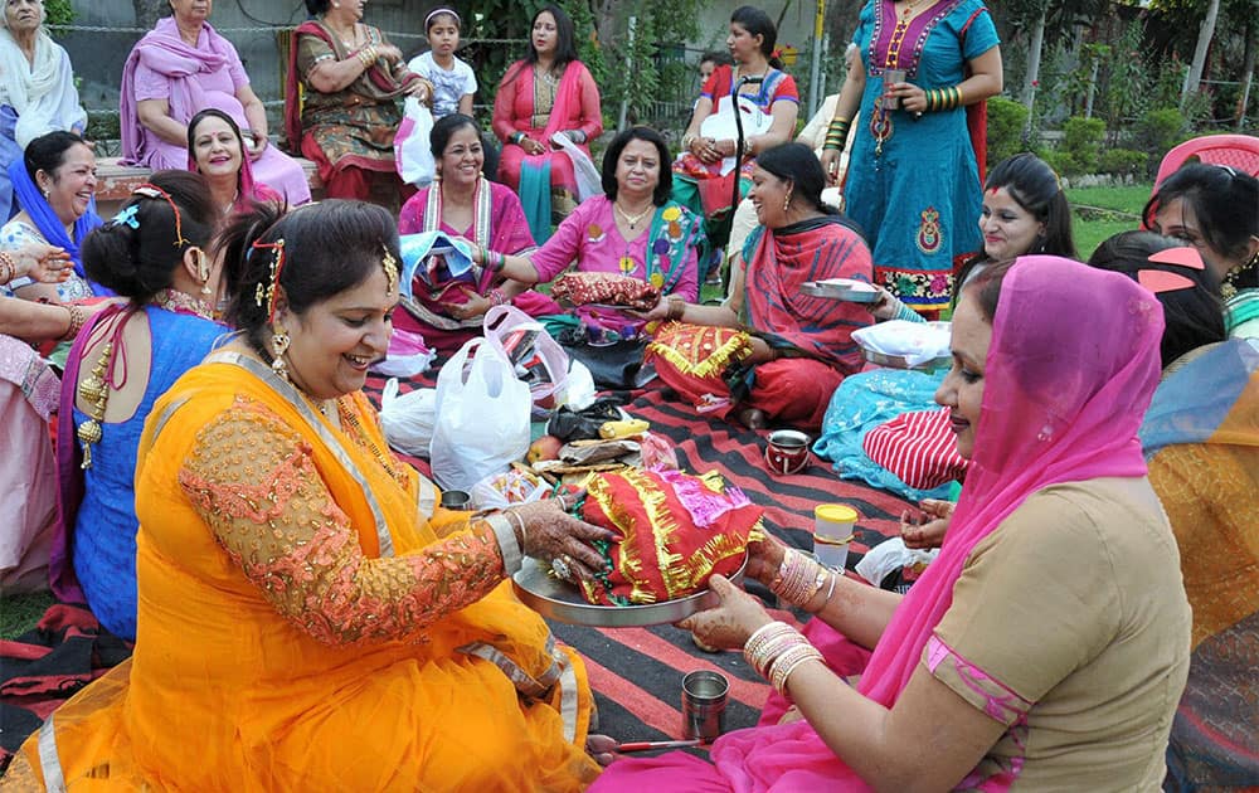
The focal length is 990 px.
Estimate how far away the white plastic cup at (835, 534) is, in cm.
330.1
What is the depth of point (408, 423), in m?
4.348
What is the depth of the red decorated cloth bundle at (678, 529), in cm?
208.6
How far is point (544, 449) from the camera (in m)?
4.160
